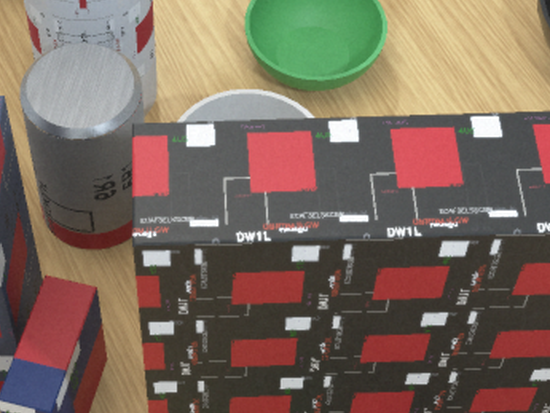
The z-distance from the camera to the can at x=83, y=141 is 71.9 cm.
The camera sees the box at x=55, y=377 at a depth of 67.9 cm.
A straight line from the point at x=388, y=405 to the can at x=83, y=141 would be 21.5 cm long.
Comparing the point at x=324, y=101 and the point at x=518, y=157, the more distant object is the point at x=324, y=101.
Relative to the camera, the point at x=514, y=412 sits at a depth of 65.0 cm.
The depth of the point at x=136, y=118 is 73.6 cm.
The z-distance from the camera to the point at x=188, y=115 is 76.7 cm.
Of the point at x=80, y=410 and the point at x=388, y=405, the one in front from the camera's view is the point at x=388, y=405.
